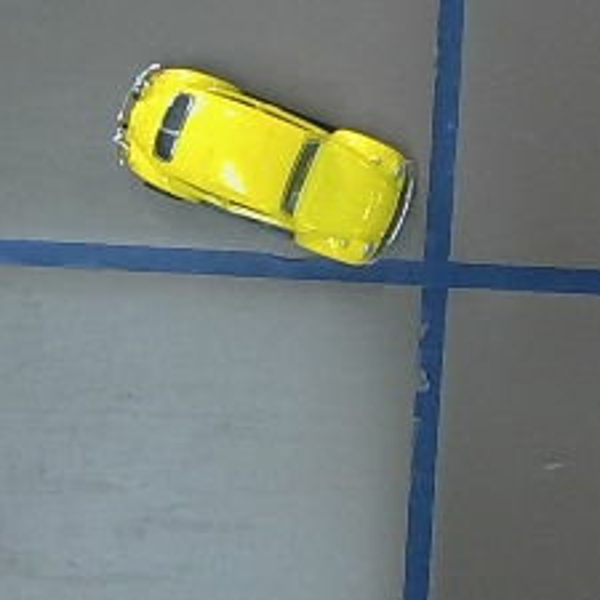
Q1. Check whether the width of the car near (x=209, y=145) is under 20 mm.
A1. No

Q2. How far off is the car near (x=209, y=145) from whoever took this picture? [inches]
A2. Depth: 17.6 in.

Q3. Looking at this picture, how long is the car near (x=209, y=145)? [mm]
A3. It comes to about 116 mm.

